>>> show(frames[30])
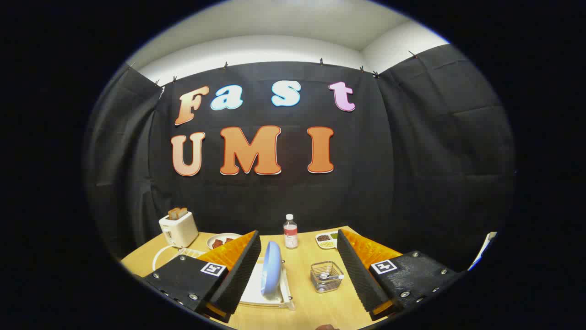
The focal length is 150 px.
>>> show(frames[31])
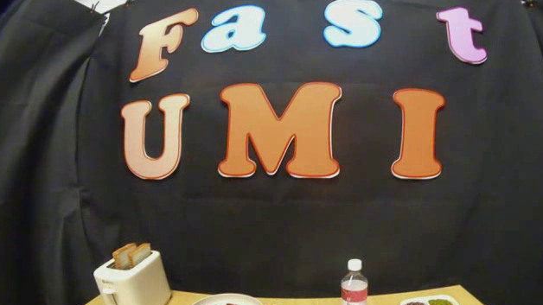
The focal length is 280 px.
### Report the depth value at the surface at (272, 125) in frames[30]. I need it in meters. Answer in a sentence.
Looking through the camera, the surface at (272, 125) in frames[30] is about 0.787 m away.

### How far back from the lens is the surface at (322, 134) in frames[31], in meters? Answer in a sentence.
The camera's distance to the surface at (322, 134) in frames[31] comes out to 0.757 m.

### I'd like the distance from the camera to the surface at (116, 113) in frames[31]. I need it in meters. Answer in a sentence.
The scene depth at the surface at (116, 113) in frames[31] is 0.907 m.

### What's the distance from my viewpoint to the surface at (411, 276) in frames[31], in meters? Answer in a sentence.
The distance between the lens and the surface at (411, 276) in frames[31] is 0.685 m.

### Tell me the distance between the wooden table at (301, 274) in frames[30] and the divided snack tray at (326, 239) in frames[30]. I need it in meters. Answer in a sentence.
Measured point to point, the wooden table at (301, 274) in frames[30] and the divided snack tray at (326, 239) in frames[30] are 0.267 m apart.

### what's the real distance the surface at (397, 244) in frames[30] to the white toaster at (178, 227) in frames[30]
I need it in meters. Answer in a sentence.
Measured in 3D, the distance from the surface at (397, 244) in frames[30] to the white toaster at (178, 227) in frames[30] is 1.287 m.

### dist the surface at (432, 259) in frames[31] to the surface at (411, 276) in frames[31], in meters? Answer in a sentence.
Measured point to point, the surface at (432, 259) in frames[31] and the surface at (411, 276) in frames[31] are 0.089 m apart.

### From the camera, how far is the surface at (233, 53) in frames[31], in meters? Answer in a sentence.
The photo places the surface at (233, 53) in frames[31] at a depth of 0.831 m.

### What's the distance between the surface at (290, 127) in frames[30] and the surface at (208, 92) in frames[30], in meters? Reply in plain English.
Straight-line distance, the surface at (290, 127) in frames[30] to the surface at (208, 92) in frames[30]: 0.645 m.

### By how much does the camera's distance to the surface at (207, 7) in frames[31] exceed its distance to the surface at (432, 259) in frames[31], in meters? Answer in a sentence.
The surface at (207, 7) in frames[31] is farther from the camera than the surface at (432, 259) in frames[31] by 0.193 m.

